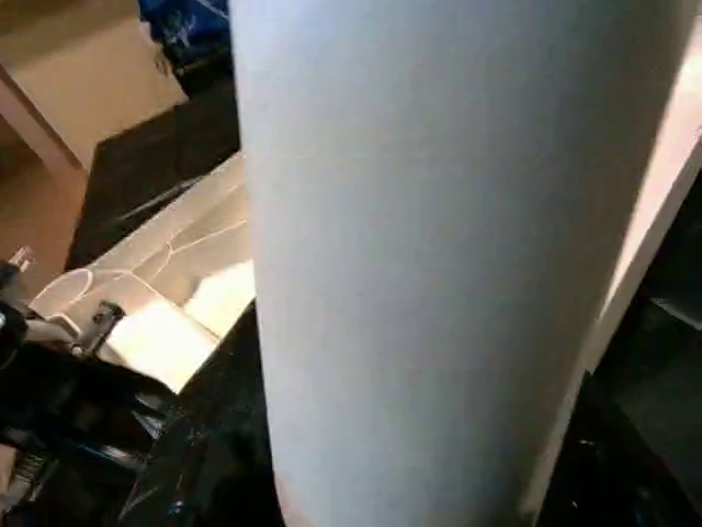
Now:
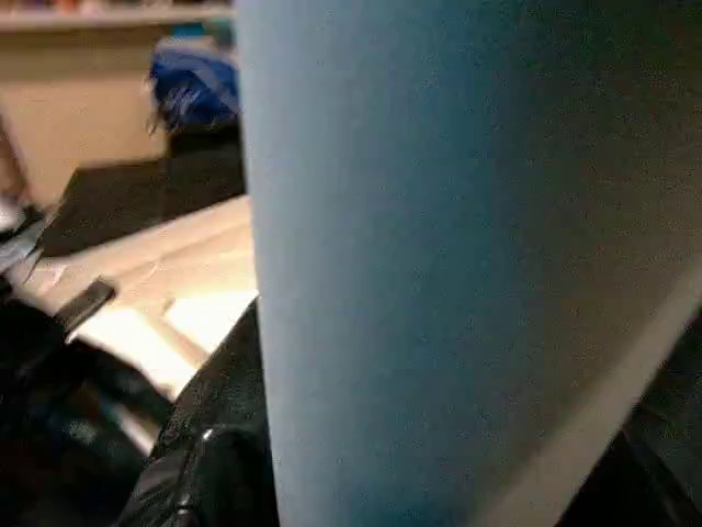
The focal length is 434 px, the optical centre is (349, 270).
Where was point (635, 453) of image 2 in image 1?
on the gripper
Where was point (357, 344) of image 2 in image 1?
out of view
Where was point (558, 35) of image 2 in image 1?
out of view
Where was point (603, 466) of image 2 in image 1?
on the gripper
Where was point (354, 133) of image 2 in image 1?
out of view
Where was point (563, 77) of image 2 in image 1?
out of view
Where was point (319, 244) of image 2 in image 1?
out of view
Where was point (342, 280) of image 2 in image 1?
out of view
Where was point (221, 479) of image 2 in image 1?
on the gripper
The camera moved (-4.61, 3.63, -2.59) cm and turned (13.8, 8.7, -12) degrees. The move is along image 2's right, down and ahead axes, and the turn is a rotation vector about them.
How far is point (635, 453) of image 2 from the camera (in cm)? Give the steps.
Same point in image 1: it moves with the camera, so can't triangulate
Depth: about 6.5 cm
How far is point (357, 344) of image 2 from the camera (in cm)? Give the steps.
Same point in image 1: out of view, so can't triangulate
Depth: about 5.2 cm
